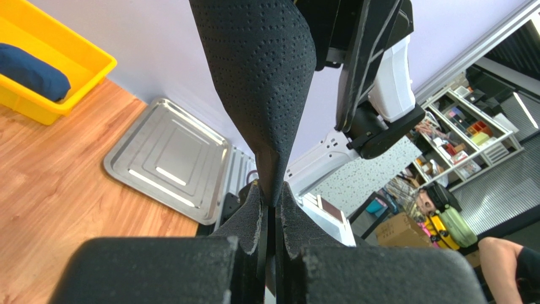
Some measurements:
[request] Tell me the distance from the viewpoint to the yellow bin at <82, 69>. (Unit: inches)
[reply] Around 24.9 inches.
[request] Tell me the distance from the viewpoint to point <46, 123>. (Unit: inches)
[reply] Around 19.0 inches.
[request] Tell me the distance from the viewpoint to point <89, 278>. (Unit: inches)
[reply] Around 1.2 inches.
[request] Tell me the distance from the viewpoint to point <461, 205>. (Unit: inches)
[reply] Around 159.4 inches.
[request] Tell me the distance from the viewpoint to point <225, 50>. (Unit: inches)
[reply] Around 3.7 inches.
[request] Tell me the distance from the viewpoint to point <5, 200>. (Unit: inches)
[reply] Around 14.9 inches.
